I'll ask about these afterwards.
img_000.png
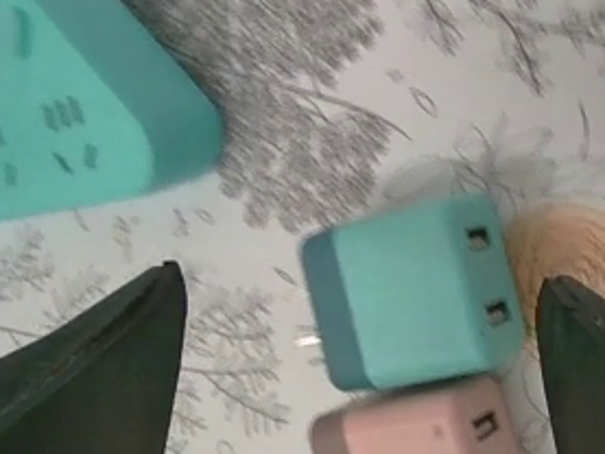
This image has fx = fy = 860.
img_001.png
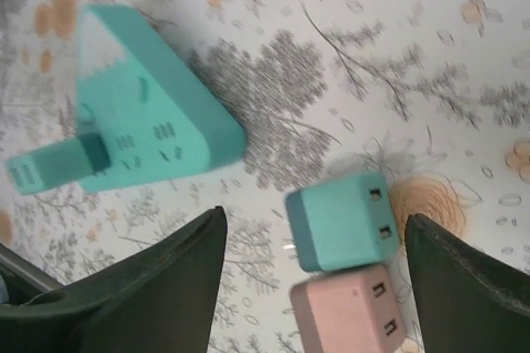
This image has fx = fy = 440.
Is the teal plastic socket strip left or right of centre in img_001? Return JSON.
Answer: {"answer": "left"}
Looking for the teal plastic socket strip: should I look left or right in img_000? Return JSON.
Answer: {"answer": "left"}
